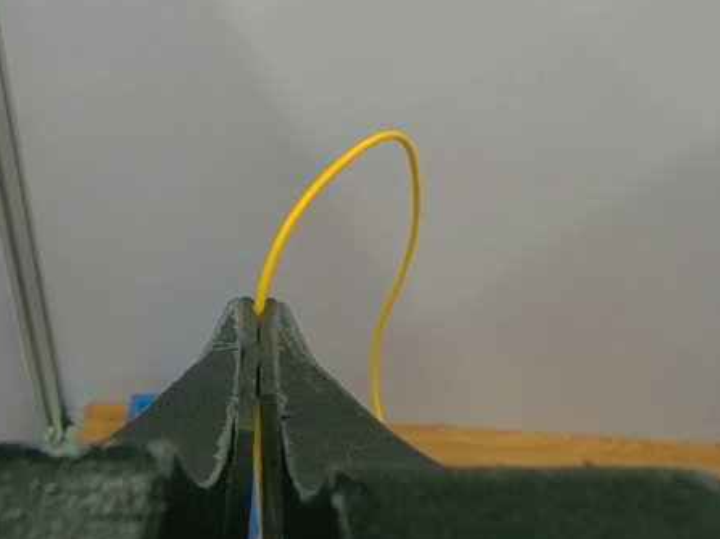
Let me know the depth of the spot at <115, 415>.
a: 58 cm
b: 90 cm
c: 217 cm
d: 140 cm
b
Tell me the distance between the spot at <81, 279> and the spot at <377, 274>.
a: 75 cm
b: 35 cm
b
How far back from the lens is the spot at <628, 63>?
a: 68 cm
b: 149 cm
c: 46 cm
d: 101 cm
a
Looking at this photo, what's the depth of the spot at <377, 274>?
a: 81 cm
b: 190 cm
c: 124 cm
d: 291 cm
a
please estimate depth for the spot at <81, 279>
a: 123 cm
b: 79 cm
b
